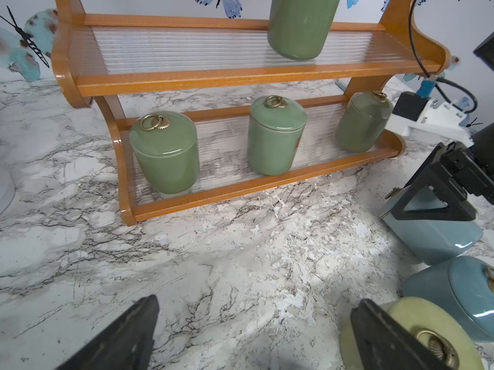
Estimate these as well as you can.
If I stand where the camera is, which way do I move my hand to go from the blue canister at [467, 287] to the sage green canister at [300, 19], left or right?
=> Left.
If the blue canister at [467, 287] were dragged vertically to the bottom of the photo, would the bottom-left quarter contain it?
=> No.
